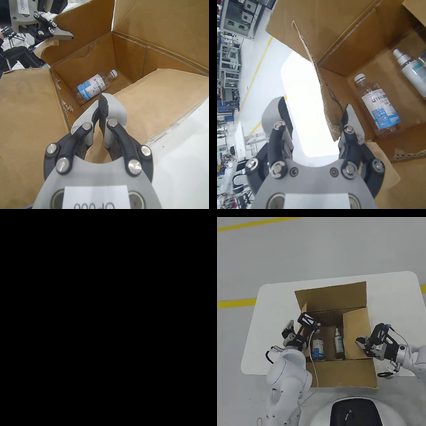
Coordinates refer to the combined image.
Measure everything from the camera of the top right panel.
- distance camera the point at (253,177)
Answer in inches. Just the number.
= 2.2
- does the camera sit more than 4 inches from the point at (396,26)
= yes
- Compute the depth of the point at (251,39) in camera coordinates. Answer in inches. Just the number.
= 104.6
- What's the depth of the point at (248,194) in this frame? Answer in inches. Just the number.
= 119.1
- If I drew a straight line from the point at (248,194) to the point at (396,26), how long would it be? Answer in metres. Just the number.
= 5.368
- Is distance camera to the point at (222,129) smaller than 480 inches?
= yes
